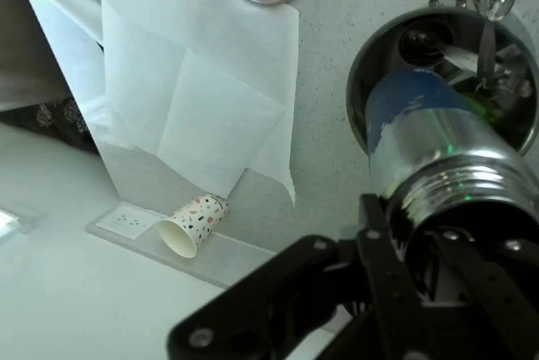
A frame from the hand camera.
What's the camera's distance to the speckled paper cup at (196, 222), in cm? Somewhere near 64.6 cm.
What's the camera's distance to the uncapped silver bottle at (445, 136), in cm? Somewhere near 16.2 cm.
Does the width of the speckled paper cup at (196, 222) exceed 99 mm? no
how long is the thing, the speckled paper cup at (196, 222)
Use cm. About 12.5 cm, I think.
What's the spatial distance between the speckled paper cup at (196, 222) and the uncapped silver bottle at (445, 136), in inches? The distance is about 22.2 in.
